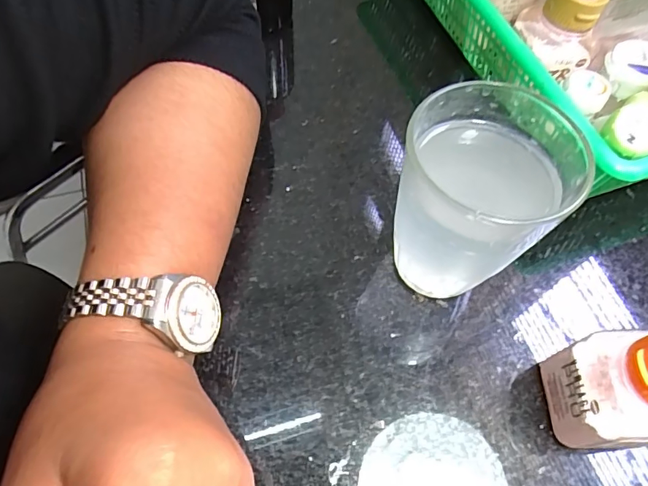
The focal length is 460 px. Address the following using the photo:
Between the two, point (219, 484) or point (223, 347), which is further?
point (223, 347)

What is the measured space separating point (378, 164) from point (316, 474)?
0.554 feet

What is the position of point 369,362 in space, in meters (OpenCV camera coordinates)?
(0.022, 0.058, 0.221)

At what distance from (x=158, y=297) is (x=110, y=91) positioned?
9.8 centimetres

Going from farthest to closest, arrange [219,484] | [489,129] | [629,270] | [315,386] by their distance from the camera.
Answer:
[629,270] → [315,386] → [489,129] → [219,484]

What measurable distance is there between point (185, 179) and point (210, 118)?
35 millimetres

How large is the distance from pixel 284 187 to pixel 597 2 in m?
0.194

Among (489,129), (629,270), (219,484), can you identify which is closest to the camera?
(219,484)

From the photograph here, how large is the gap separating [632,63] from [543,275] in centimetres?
12.8

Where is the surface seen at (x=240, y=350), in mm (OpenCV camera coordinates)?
(-41, 52, 222)

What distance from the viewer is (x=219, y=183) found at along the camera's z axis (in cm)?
20.9

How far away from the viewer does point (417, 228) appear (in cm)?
18.8

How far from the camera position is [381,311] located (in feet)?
0.766

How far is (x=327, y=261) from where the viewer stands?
0.804ft

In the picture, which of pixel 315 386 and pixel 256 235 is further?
pixel 256 235

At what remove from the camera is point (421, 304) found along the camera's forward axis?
23.6 centimetres

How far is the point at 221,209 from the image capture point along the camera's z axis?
20.7 centimetres

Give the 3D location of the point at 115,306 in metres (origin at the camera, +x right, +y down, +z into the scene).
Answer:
(-0.075, 0.023, 0.166)

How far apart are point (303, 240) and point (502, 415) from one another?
130 mm

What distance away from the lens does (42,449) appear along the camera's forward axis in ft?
0.405

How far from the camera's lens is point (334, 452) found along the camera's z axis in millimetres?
202

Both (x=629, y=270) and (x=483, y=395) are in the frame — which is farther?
(x=629, y=270)

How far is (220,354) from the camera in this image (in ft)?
0.724
